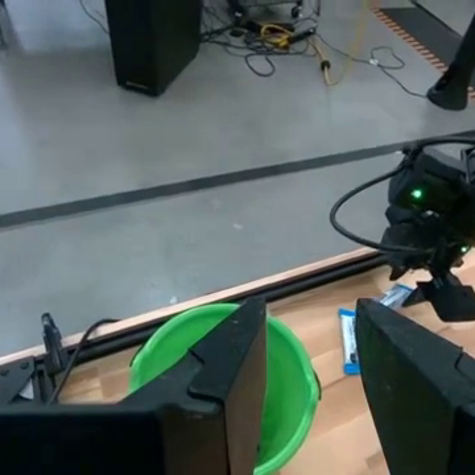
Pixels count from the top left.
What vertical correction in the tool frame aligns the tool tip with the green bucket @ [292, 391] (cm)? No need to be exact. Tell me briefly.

Around 23 centimeters down, I think.

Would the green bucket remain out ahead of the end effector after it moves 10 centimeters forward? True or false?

true

